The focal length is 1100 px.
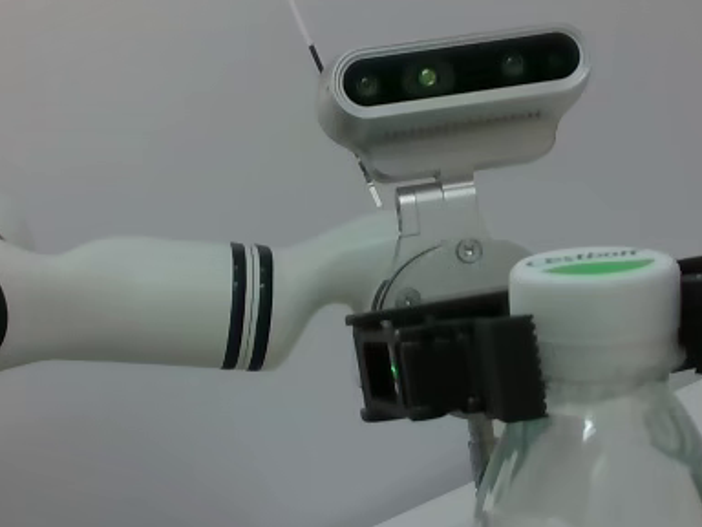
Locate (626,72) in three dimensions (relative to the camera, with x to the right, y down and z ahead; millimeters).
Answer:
(216, -150, 868)

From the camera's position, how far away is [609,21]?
86.1cm

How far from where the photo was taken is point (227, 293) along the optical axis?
0.518 metres

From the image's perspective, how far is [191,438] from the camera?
879 millimetres

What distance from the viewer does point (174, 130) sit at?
2.793ft

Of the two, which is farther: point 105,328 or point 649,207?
point 649,207

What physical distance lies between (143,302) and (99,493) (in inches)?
16.29

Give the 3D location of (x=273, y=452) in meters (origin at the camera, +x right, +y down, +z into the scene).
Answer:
(-0.062, 0.152, 0.887)

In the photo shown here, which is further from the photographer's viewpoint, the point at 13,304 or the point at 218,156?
the point at 218,156

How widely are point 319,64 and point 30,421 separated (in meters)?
0.353

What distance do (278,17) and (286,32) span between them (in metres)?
0.012

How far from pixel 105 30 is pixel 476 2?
0.915 ft

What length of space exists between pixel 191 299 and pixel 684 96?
0.514m

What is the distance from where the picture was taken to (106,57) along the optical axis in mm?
838

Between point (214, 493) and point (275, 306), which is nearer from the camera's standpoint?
point (275, 306)

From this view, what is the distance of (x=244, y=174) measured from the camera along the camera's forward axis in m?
0.862

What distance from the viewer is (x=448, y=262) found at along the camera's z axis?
45.4 cm

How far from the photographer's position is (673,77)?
0.871 meters

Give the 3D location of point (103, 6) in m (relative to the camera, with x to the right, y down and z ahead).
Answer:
(-0.181, -0.188, 0.832)

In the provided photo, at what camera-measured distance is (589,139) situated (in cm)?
87.6

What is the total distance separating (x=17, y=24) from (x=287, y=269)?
0.409 meters
